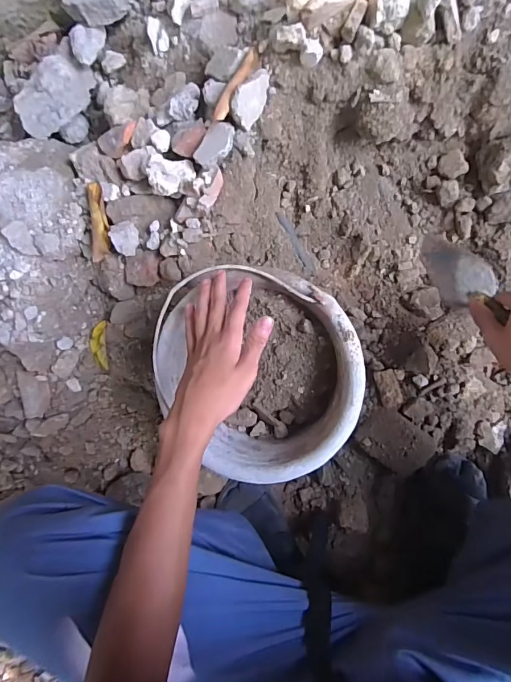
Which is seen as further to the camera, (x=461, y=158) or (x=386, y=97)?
(x=461, y=158)

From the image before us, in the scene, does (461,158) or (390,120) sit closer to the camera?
(390,120)

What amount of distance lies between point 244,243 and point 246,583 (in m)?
0.434

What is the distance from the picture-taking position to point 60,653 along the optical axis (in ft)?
1.199

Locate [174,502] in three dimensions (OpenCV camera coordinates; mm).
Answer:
(-73, 146, 382)

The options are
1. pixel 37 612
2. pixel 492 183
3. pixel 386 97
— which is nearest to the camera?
pixel 37 612

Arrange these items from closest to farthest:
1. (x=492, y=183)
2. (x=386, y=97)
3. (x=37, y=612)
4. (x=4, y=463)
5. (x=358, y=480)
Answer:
1. (x=37, y=612)
2. (x=386, y=97)
3. (x=492, y=183)
4. (x=358, y=480)
5. (x=4, y=463)

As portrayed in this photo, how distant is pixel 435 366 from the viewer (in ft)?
1.953

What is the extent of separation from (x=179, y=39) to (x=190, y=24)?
26 millimetres

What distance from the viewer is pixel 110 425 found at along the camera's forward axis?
0.727 meters

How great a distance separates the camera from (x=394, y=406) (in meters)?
0.624

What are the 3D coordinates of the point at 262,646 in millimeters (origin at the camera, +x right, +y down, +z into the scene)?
(7, 313, 432)

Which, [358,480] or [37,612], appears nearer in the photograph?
[37,612]

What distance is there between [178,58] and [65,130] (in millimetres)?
208

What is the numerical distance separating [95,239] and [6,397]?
330mm

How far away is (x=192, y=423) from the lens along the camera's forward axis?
398 millimetres

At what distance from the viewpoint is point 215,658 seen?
423 millimetres

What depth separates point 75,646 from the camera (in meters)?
0.368

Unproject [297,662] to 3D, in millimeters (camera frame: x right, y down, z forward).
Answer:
(42, 320, 421)

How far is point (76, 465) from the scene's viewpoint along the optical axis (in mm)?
746

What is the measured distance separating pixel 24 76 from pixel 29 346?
1.427ft

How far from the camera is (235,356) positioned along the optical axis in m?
0.432

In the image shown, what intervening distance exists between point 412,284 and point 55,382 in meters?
0.582
